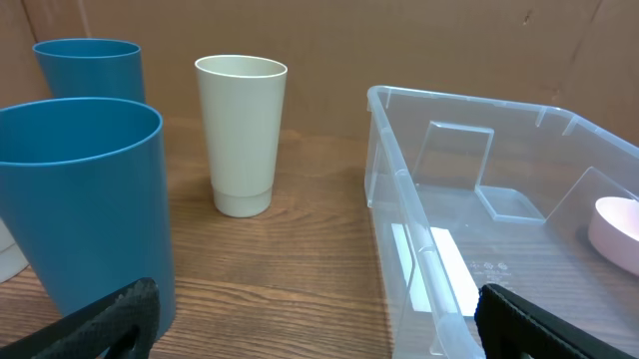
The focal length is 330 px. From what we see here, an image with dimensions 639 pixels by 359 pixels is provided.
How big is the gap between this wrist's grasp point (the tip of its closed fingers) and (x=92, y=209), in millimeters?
131

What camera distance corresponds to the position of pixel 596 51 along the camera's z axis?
1.705 ft

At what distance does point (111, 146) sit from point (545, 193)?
19.77 inches

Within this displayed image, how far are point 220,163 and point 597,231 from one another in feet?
1.386

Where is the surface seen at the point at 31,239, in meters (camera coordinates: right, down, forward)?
(-0.145, 0.030, 0.161)

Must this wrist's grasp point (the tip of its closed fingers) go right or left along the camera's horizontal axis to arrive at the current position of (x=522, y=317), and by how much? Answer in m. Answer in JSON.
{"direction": "right", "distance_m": 0.048}

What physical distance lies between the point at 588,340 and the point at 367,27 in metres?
0.537

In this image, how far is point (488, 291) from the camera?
9.0 centimetres

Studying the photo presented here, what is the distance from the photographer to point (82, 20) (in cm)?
54.2

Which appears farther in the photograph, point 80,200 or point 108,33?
point 108,33

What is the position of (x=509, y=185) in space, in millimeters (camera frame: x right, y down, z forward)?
(272, 8, 464)

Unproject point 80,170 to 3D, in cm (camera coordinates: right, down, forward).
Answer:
(-10.9, -0.5, 14.5)

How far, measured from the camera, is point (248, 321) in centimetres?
26.6

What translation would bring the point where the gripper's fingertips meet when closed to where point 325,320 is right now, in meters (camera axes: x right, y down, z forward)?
(0.006, 0.086, 0.180)

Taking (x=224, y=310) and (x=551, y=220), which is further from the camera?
(x=551, y=220)

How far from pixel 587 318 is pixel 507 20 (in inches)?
17.10

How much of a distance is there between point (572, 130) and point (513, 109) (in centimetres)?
7.6

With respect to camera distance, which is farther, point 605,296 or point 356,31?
point 356,31

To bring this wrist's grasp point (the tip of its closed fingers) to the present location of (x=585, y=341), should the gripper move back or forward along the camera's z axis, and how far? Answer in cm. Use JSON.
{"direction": "back", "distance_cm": 3.3}

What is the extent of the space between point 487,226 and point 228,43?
1.603 feet

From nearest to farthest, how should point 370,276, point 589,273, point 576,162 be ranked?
point 370,276
point 589,273
point 576,162

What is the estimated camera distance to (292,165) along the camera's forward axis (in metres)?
0.502

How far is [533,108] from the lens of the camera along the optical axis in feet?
1.356

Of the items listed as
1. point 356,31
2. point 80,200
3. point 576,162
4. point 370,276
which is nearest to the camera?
point 80,200

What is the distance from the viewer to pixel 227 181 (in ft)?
1.154

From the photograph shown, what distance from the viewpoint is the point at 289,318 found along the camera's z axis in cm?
27.3

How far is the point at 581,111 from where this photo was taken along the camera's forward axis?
57.1cm
